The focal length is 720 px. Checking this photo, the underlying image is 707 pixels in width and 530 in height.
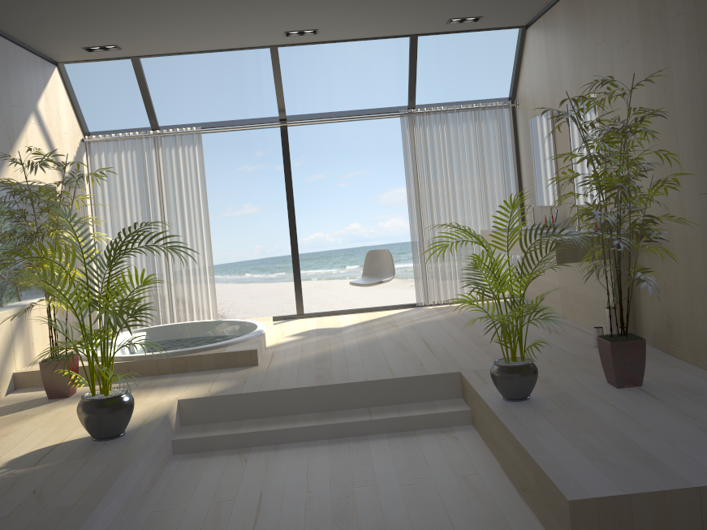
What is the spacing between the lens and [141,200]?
24.3 feet

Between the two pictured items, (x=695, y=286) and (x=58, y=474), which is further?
(x=695, y=286)

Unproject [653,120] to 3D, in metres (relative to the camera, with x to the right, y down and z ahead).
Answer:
(1.92, -0.92, 4.54)

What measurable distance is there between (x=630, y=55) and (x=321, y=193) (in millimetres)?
13355

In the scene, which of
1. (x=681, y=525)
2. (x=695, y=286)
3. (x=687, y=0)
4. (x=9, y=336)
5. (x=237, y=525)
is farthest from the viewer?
(x=9, y=336)

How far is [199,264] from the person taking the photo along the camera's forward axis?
24.5ft

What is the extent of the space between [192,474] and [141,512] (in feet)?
1.60

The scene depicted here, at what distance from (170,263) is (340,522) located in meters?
4.73

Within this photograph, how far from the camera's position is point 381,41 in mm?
17475

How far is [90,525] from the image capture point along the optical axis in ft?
9.68

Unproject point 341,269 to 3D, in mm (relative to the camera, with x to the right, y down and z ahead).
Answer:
(-304, 95, 17997)

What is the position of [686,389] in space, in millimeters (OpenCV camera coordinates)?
(1791, 665, 3927)

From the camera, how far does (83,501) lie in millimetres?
3115

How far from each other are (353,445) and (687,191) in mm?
2477

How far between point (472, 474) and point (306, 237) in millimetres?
14382

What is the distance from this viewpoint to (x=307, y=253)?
17.9 meters

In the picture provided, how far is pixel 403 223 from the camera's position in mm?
17832

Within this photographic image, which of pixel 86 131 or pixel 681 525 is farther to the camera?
pixel 86 131

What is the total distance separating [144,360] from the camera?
5467 mm

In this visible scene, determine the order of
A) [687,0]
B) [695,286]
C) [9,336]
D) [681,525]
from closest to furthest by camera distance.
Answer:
[681,525]
[687,0]
[695,286]
[9,336]

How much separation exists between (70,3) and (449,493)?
4.12 metres

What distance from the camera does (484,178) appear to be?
7573mm
